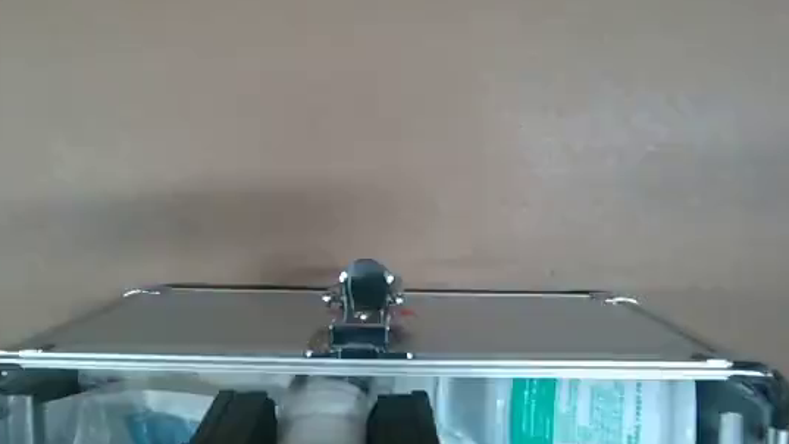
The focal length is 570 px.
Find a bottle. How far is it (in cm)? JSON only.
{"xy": [613, 430], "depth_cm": 18.2}
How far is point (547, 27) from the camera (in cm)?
27.1
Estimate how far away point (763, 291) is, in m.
0.28
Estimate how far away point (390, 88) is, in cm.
27.9
